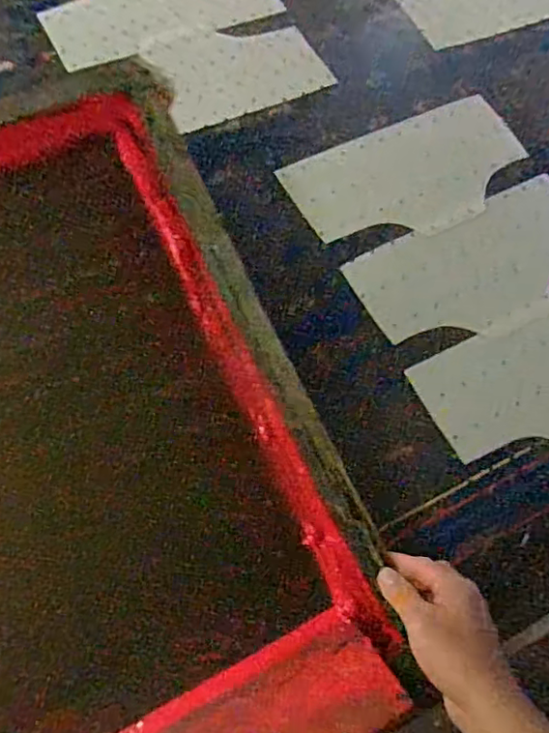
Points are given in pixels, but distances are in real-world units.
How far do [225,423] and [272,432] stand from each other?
5.2 cm

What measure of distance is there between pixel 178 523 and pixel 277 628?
142 mm

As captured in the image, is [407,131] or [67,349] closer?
[67,349]

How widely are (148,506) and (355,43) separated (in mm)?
721

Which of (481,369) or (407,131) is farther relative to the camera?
(407,131)

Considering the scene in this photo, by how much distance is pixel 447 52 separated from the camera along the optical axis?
91.9 centimetres

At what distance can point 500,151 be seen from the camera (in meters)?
0.811

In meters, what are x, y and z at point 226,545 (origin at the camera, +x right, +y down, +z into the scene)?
(-0.048, 0.181, 0.572)

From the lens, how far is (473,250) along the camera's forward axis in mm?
742

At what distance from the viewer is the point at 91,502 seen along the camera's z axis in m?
0.583

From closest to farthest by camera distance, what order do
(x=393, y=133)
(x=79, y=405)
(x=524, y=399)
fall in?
(x=79, y=405) < (x=524, y=399) < (x=393, y=133)

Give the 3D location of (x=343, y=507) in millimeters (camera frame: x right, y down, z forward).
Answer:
(64, 132, 540)

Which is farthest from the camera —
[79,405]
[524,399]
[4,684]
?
[524,399]

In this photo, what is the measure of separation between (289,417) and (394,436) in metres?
0.135

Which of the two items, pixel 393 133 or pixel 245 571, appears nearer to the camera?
pixel 245 571

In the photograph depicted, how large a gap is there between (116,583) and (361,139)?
62.9cm

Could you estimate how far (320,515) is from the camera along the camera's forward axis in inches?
21.56

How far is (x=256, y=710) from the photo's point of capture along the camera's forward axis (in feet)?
1.525

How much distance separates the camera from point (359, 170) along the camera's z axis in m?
0.774

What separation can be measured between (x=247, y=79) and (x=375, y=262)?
319 millimetres

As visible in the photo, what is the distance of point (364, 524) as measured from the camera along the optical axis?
53.1cm

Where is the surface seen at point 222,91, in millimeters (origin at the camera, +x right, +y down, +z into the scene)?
(-70, -362, 805)

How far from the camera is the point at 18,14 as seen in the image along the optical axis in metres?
0.832
